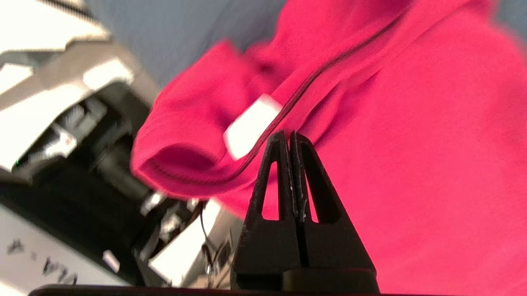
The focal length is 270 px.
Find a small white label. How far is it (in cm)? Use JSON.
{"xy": [251, 127], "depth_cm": 13.6}
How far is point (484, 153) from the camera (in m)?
0.15
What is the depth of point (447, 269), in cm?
18.3
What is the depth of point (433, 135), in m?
0.15
